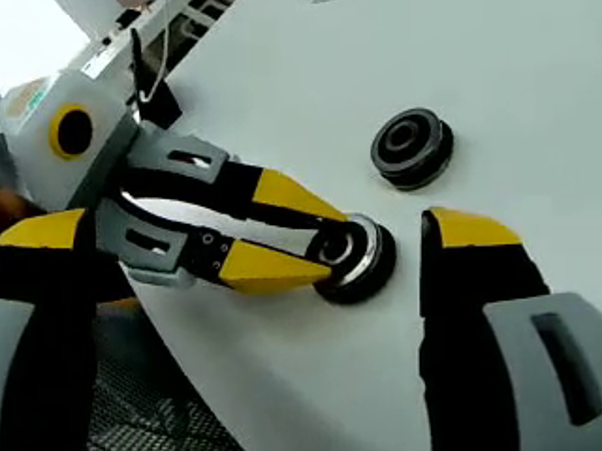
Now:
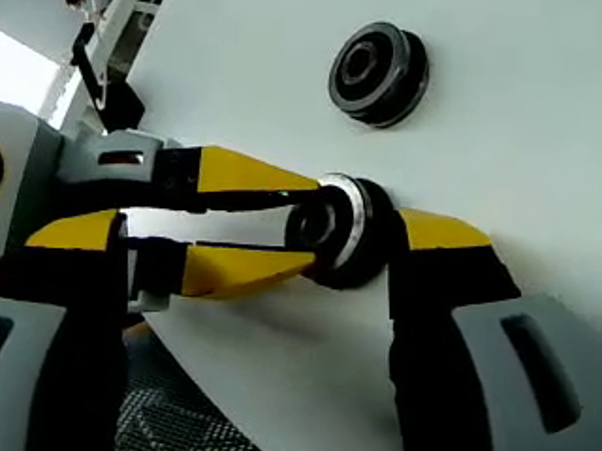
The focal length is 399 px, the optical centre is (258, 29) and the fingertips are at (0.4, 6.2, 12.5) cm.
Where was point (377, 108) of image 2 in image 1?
[405, 174]
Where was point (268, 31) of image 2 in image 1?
[324, 83]
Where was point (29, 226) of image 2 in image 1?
[93, 193]
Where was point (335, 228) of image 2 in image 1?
[350, 254]
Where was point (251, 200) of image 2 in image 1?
[289, 218]
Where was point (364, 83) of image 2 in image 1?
[400, 152]
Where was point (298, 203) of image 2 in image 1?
[322, 231]
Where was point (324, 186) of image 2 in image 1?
[349, 221]
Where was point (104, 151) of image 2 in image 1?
[175, 149]
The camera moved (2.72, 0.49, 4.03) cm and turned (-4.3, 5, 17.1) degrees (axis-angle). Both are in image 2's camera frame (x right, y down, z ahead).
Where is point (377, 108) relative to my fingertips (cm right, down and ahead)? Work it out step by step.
Match in image 1: (405, 174)
Lens distortion: too large to triangulate
Depth ≈ 14.5 cm
Right of the camera ≈ 4.5 cm
Down from the camera ≈ 3.0 cm
Offset = (right, down, depth) - fingertips = (4.5, 3.0, 14.5) - (0.4, 6.2, 12.5) = (4.1, -3.2, 2.0) cm
Between the fingers? no
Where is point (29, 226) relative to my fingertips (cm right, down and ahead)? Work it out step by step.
Match in image 1: (93, 193)
Lens distortion: too large to triangulate
Depth ≈ 14.1 cm
Right of the camera ≈ -10.2 cm
Down from the camera ≈ 8.8 cm
Offset = (right, down, depth) - fingertips = (-10.2, 8.8, 14.1) - (0.4, 6.2, 12.5) = (-10.6, 2.6, 1.6) cm
Between the fingers? no
